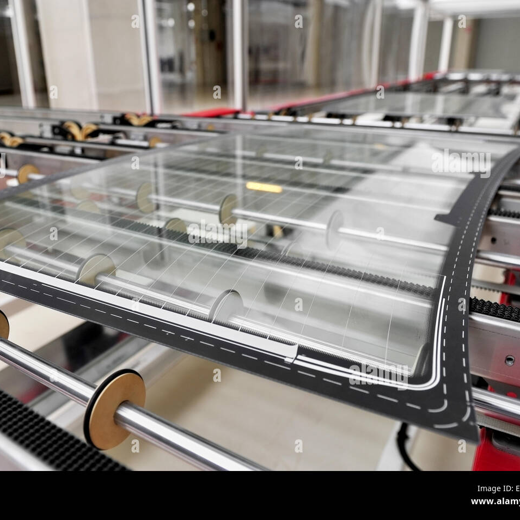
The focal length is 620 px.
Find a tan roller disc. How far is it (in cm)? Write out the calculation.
Location: (108, 408)
Opposite edges: (95, 446), (133, 373)
Size in pixels = sqrt((133 - 95)**2 + (446 - 373)**2) = 82 px
Actual size ~ 8.9 cm
Depth = focal length * actual size / size in pixels = 620 * 8.9 / 82 = 67.3 cm
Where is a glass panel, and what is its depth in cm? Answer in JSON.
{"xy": [246, 236], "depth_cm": 92.8}
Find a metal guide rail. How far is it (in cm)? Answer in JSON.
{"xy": [65, 129], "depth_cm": 209.5}
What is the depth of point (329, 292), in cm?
78.9
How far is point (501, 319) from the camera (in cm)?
75.1
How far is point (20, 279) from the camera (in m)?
0.838
